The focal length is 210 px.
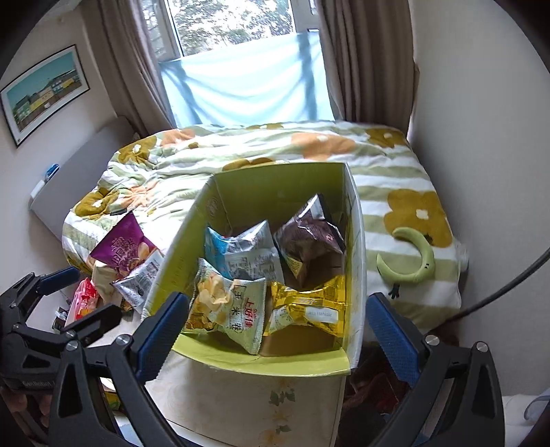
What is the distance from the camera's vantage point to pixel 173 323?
0.09 meters

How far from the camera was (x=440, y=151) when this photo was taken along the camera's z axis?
716 millimetres

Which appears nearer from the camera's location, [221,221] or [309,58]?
[221,221]

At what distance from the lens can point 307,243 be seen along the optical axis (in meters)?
0.29

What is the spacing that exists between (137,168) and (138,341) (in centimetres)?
138.9

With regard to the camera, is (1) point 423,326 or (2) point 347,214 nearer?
(2) point 347,214

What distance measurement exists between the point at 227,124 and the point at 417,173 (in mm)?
1384

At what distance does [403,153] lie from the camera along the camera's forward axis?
30.76 inches

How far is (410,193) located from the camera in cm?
63.8

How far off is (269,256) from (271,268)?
1.8cm

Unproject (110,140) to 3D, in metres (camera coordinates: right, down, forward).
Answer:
(-1.260, -0.713, 1.113)

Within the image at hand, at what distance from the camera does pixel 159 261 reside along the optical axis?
30.0 centimetres

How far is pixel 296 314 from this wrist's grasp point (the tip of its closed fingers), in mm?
132

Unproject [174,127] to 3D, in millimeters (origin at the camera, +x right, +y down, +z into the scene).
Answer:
(-830, -879, 1425)

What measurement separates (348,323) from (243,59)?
5.179 ft

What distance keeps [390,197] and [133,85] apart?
1.77m

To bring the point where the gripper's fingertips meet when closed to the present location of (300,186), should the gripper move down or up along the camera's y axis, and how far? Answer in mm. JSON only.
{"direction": "up", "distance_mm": 121}

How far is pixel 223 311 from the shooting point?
0.25m

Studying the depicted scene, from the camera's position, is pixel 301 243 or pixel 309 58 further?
pixel 309 58

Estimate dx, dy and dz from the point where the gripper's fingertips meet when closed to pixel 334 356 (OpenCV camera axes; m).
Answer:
(0.065, 0.100, 0.070)

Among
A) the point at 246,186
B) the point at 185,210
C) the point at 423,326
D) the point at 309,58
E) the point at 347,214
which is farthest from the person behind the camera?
the point at 309,58

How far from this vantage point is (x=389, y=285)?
0.48m

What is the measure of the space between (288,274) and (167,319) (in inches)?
10.12

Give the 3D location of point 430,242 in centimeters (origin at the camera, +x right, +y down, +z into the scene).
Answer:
(47.3, 2.5, 51.1)

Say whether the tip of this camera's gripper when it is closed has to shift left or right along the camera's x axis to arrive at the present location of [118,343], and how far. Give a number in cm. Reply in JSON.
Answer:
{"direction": "left", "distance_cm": 6.4}

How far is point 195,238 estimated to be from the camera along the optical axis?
0.32 metres

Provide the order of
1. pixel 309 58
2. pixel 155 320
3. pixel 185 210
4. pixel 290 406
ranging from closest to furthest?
pixel 155 320 < pixel 290 406 < pixel 185 210 < pixel 309 58
